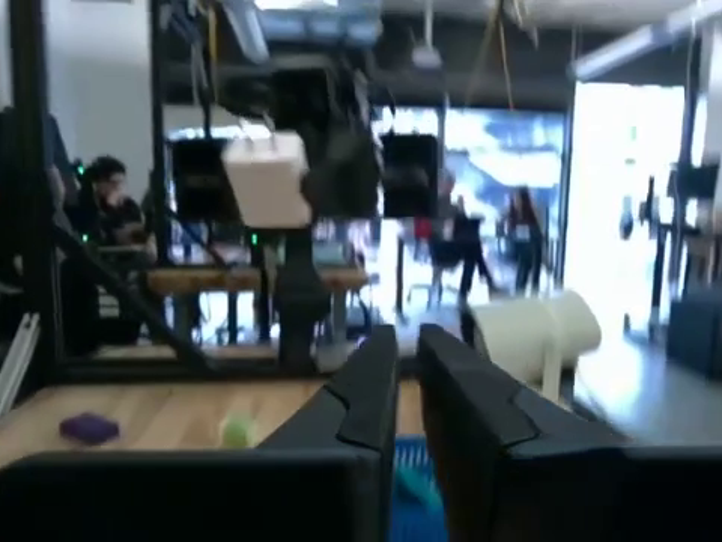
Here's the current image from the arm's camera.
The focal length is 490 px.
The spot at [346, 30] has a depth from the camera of 403 cm.
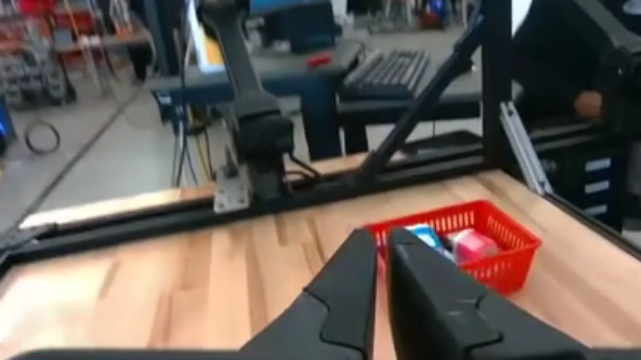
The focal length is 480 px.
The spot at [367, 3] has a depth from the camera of 457 cm.
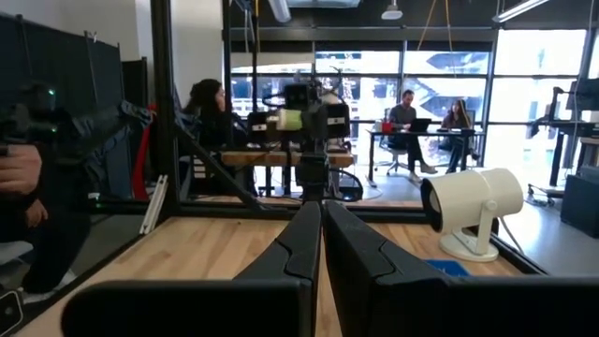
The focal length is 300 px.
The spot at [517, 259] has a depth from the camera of 54 cm.
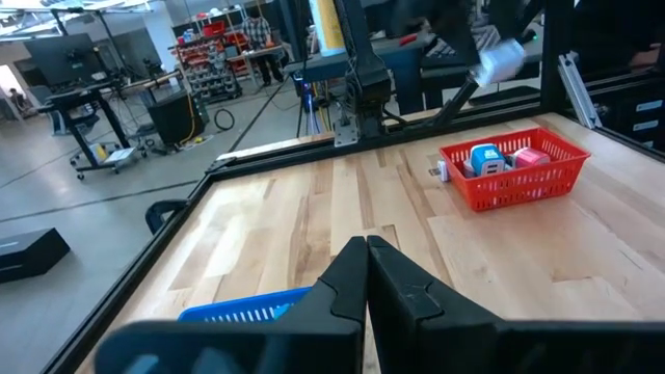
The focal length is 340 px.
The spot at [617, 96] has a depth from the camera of 64 cm.
